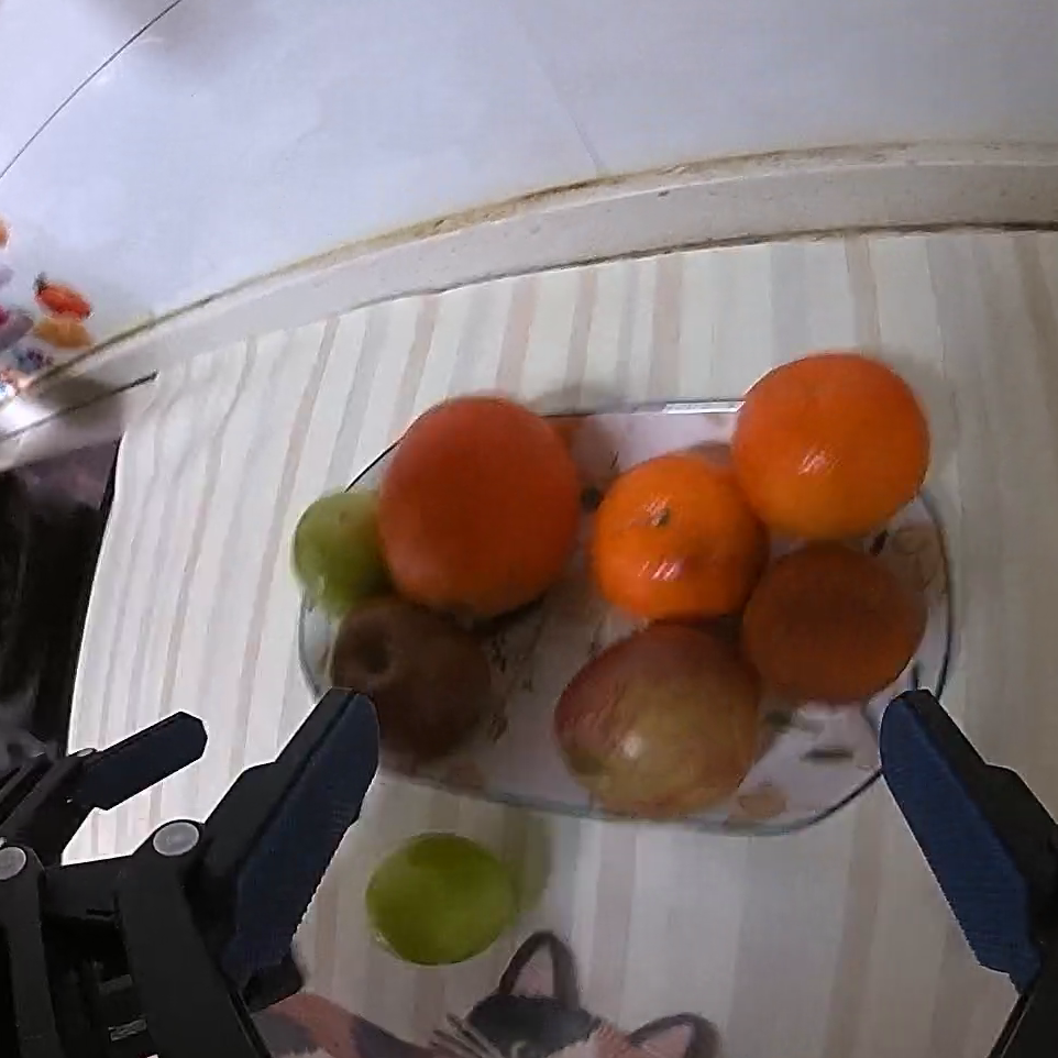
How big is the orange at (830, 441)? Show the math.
True span ≈ 5.7 cm
Edge pixels: (830, 353), (830, 538)
Span in pixels = 538 - 353 = 185 px
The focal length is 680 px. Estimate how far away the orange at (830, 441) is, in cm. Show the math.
Depth = focal length × true span / span in pixels = 680 × 5.7 / 185 = 21.0 cm
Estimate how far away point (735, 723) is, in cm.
19.1
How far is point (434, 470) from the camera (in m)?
0.231
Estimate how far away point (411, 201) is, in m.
0.326
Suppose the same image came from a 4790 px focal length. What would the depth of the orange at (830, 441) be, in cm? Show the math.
Depth = focal length × true span / span in pixels = 4790 × 5.7 / 185 = 147.6 cm
